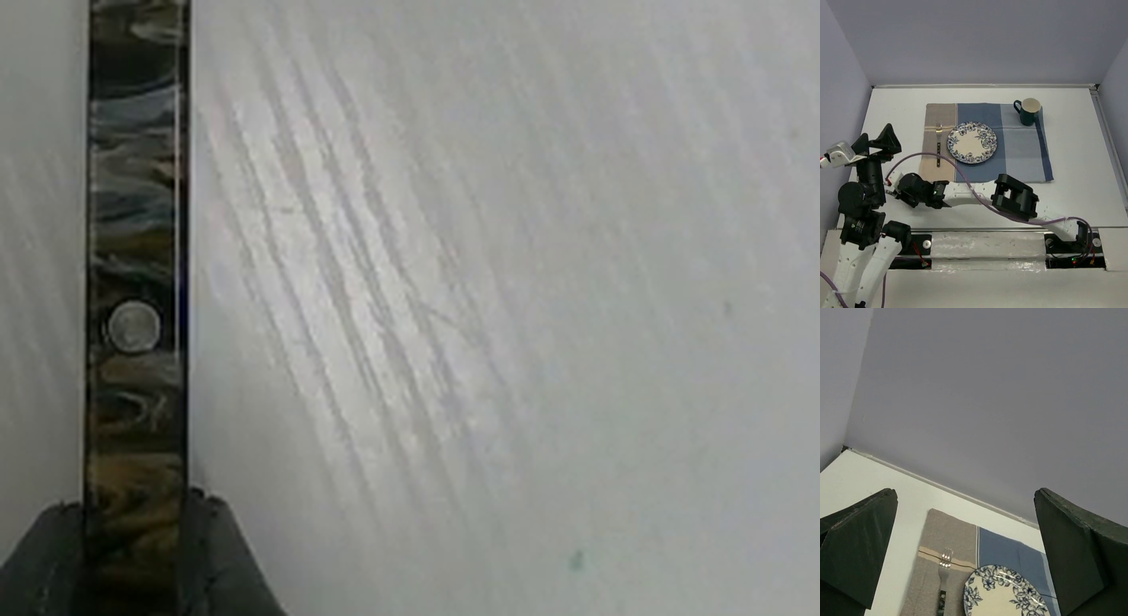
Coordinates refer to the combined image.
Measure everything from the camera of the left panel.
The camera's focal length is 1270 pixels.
camera-to-point column 209, row 71 distance ... 15.0cm.
camera-to-point column 687, row 123 distance ... 15.8cm.
camera-to-knife at column 135, row 167 distance ... 14.1cm.
